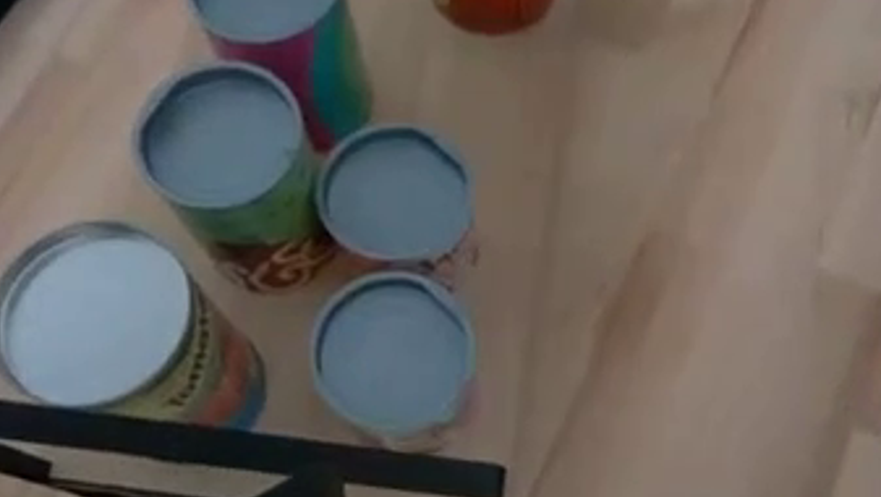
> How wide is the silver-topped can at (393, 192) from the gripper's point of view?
Probably around 6.4 cm.
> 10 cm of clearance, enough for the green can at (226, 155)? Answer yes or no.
Yes.
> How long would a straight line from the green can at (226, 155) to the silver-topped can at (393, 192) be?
They're about 6.6 cm apart.
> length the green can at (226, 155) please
It comes to about 9.5 cm.
